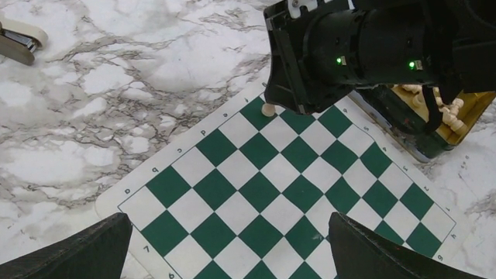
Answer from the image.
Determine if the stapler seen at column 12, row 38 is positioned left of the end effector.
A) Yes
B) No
A)
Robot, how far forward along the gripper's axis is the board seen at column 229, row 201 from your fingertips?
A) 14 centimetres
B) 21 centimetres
A)
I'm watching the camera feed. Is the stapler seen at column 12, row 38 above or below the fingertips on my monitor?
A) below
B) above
B)
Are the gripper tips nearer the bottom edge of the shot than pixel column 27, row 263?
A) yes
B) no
B)
